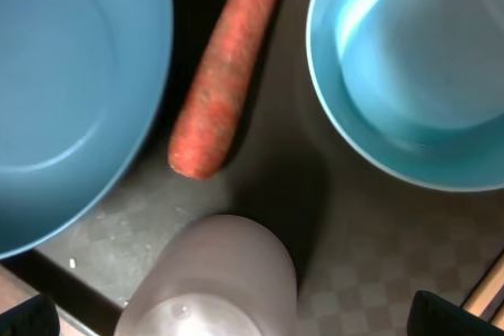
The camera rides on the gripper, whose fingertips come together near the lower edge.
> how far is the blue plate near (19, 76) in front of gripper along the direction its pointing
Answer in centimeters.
Approximately 13.4 centimeters.
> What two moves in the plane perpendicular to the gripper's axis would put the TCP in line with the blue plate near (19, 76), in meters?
It's 0.115 meters left and 0.047 meters up in the gripper's frame.
